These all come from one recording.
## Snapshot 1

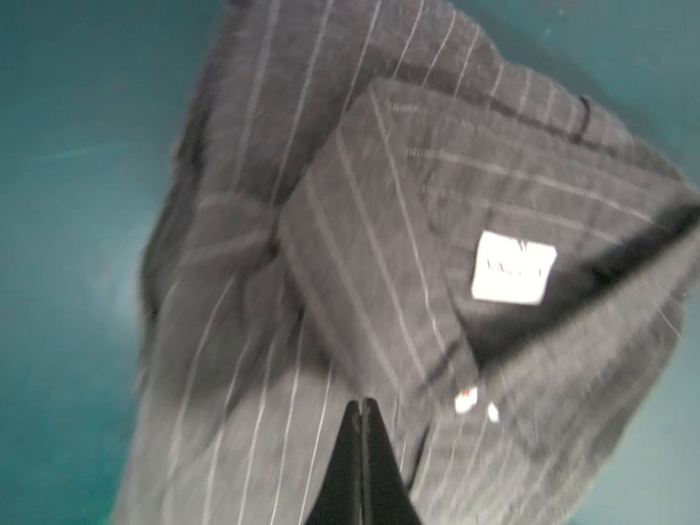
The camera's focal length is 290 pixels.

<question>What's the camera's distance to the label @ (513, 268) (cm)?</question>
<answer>approximately 11.2 cm</answer>
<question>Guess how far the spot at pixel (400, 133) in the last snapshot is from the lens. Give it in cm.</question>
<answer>approximately 8.9 cm</answer>
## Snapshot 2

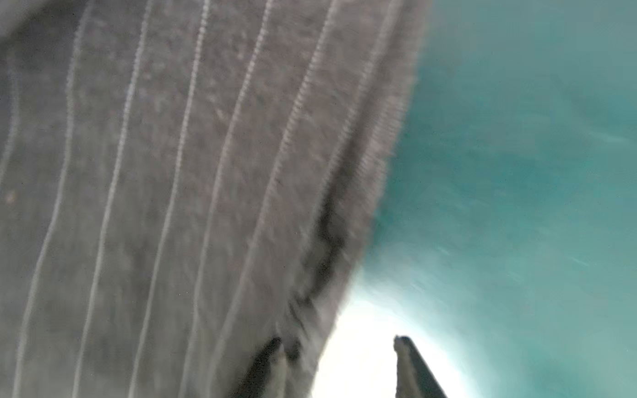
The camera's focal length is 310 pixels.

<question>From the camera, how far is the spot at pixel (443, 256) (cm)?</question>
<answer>approximately 10.8 cm</answer>
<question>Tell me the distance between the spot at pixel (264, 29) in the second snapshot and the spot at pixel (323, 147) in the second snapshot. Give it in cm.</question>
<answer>approximately 3.6 cm</answer>
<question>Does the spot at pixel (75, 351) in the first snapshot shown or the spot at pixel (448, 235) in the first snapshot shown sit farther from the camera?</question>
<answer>the spot at pixel (75, 351) in the first snapshot shown</answer>
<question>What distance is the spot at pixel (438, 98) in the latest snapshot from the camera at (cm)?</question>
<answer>approximately 9.7 cm</answer>
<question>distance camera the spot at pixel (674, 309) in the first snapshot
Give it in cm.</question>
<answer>approximately 13.9 cm</answer>
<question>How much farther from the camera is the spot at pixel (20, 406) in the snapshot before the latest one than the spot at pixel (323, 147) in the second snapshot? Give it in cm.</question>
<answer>3.9 cm</answer>
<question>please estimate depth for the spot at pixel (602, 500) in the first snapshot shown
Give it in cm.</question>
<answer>approximately 28.2 cm</answer>
